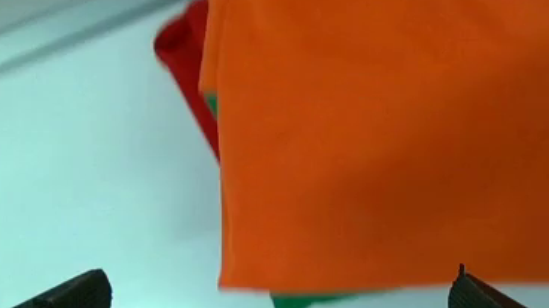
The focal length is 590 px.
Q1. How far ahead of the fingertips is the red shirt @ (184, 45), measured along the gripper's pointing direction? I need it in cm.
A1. 24.5 cm

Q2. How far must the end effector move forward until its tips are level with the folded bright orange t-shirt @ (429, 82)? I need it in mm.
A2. 142 mm

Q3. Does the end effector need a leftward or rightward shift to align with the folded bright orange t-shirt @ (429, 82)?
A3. right

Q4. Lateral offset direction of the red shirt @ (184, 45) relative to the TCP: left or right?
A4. left

